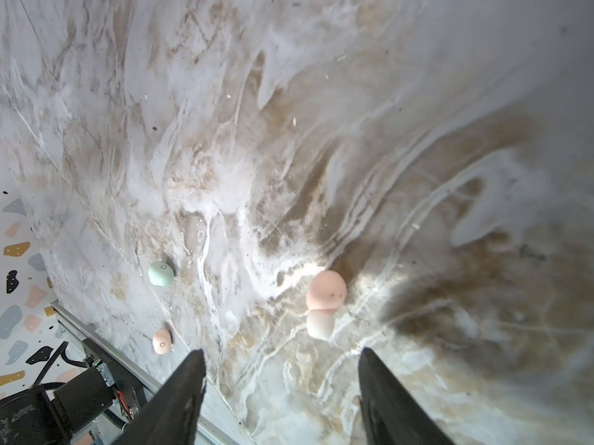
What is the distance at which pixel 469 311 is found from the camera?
0.09 metres

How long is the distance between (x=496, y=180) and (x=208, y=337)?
19.7 centimetres

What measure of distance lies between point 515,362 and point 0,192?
77.8cm

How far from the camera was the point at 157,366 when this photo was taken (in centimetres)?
27.1

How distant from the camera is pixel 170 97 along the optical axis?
145 mm

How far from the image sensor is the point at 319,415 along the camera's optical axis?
14.7cm

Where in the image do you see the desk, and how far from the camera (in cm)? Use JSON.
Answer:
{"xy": [316, 115], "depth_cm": 10.1}

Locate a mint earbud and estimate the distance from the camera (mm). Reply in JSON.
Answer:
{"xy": [161, 273], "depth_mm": 186}

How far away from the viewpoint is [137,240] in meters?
0.22

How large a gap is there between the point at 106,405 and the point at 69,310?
221 mm

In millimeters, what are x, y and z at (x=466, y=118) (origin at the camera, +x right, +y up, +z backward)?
(50, 29, -78)

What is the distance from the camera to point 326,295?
0.380 feet

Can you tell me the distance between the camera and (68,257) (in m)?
0.36

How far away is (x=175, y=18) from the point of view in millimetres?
127

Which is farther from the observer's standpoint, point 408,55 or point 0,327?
point 0,327

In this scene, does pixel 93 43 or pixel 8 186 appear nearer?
pixel 93 43

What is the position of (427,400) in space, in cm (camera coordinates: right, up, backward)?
(5.4, -7.0, -10.9)

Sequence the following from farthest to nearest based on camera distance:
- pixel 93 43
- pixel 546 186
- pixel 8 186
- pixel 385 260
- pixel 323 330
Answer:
pixel 8 186
pixel 93 43
pixel 323 330
pixel 385 260
pixel 546 186

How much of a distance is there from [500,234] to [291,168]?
7.8 cm
